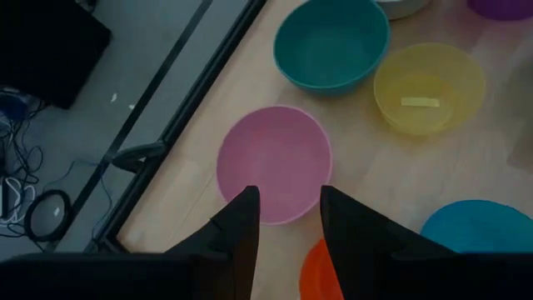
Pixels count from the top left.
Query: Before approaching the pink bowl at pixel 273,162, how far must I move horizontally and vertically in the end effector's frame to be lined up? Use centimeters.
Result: left: 0.4 / down: 9.0
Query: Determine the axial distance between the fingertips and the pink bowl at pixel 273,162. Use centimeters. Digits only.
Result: 26.2
